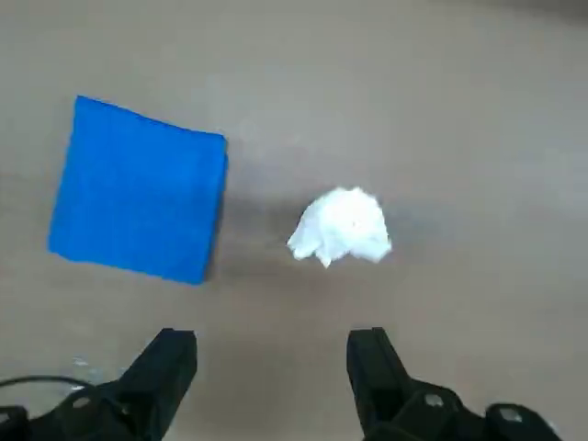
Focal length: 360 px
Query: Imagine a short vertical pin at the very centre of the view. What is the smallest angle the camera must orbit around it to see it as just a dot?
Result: 9°
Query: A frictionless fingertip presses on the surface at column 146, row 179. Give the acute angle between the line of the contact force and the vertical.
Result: 5°
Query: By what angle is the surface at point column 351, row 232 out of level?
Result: 16°
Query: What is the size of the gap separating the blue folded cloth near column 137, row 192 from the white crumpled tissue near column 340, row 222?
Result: 0.091 meters
